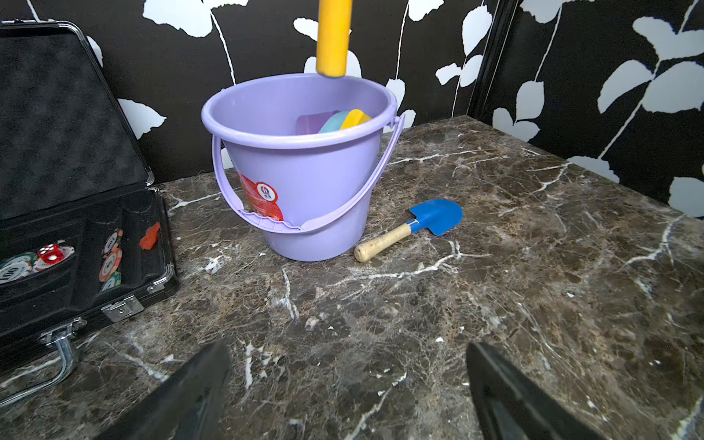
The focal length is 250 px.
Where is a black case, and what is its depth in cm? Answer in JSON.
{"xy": [77, 178], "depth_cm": 35.9}
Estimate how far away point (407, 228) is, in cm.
35.3
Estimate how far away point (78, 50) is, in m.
0.320
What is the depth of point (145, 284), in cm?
26.9
